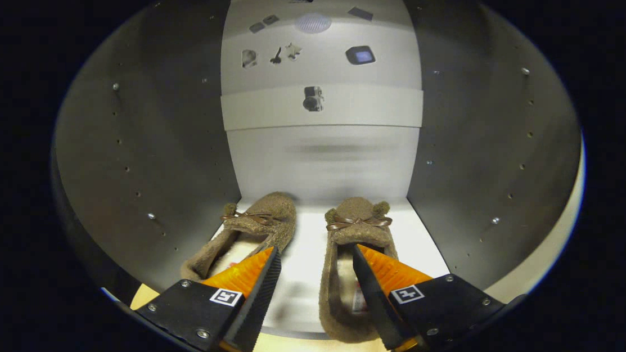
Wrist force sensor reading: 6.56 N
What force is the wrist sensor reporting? The wrist sensor is reporting a force of 6.56 N.
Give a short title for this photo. Gripper reaching for brown slippers
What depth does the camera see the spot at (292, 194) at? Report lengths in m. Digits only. 0.356
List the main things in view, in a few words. Two brown slippers, gripper fingers, white surface, dark side panels
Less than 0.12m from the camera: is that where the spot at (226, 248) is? nope
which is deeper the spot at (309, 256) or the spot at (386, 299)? spot at (309, 256)
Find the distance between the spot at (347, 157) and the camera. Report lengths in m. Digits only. 0.309
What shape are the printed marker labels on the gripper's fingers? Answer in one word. Square
